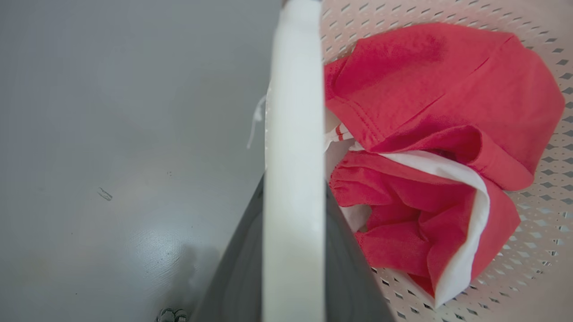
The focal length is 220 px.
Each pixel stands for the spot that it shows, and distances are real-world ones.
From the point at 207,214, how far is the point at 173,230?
5.8cm

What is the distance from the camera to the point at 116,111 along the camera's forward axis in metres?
0.32

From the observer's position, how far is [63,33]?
29.1 cm

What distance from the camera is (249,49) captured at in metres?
0.38

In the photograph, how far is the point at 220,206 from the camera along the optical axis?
0.39 meters

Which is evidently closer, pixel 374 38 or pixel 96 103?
pixel 374 38

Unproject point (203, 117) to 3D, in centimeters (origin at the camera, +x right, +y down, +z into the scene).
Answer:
(-13.8, -6.0, 36.5)

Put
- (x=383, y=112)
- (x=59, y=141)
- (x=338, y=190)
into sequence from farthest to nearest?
(x=59, y=141)
(x=338, y=190)
(x=383, y=112)

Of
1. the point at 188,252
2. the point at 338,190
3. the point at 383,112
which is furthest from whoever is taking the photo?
the point at 188,252

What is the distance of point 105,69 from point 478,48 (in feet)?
1.42

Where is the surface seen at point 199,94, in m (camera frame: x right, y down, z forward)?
(-0.142, -0.098, 0.361)

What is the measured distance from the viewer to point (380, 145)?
0.15 meters

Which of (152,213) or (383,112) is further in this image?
(152,213)

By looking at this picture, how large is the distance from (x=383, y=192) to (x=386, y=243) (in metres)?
0.04

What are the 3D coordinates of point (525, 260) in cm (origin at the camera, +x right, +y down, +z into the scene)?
(20.7, 9.2, 17.4)

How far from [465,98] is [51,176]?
0.48 meters

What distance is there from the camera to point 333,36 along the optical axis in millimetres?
147

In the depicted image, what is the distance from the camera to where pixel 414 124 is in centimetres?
14.1

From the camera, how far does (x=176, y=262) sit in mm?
366

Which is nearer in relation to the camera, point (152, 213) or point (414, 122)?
point (414, 122)

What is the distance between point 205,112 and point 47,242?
0.986ft

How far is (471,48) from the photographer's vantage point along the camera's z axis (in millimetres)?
134

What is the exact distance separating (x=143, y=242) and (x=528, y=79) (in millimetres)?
480
